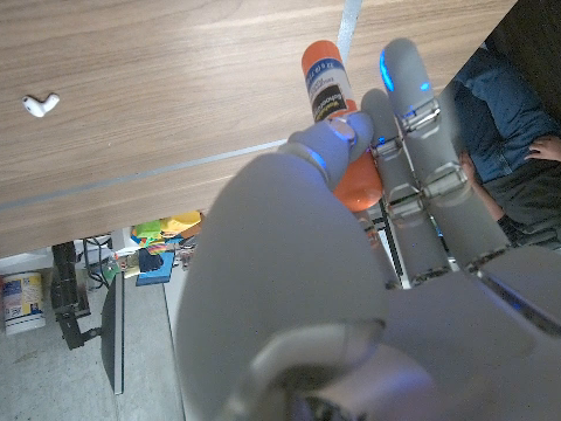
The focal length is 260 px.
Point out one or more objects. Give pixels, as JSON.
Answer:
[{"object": "glue stick", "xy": [326, 85]}]

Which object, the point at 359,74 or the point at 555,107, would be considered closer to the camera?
the point at 359,74

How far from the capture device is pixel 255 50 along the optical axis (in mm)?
292

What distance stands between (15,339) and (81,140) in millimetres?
1282

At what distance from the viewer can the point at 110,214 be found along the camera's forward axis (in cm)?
64.1

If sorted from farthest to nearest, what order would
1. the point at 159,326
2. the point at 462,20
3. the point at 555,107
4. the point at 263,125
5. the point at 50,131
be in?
the point at 159,326, the point at 555,107, the point at 263,125, the point at 50,131, the point at 462,20

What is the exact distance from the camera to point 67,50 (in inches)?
10.20

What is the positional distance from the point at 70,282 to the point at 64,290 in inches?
0.99

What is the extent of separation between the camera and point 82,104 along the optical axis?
1.047ft

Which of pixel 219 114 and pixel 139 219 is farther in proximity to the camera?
pixel 139 219

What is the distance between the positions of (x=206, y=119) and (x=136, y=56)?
0.390 ft

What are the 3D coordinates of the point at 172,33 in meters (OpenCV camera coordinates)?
(-0.095, -0.147, 0.258)

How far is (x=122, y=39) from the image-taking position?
257 mm

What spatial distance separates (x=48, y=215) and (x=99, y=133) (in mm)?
313

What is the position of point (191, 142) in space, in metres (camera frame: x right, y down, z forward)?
(-0.135, -0.097, 0.433)

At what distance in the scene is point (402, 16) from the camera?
281 millimetres

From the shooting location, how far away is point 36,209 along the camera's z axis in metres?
0.537

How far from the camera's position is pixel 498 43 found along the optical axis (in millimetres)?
1260
